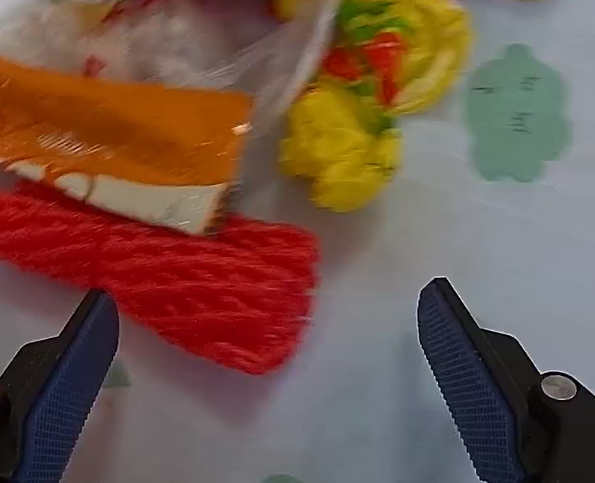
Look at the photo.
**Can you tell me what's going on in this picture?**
A gripper with two blue-padded fingers is over a pale surface holding an orange and white packet, a red textured item, crumpled yellow wrapping with red and green markings, and some clear plastic.

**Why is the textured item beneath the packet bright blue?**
It isn't blue; the textured item beneath the packet is red.

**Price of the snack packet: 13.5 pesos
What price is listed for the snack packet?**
13.5 pesos

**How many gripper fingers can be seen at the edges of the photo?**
Two

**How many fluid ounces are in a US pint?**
16 fluid ounces

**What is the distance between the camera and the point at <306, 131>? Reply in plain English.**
Relative to the camera, the point at <306, 131> sits at a depth of 140 mm.

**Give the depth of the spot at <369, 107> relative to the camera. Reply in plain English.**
The photo places the spot at <369, 107> at a depth of 149 mm.

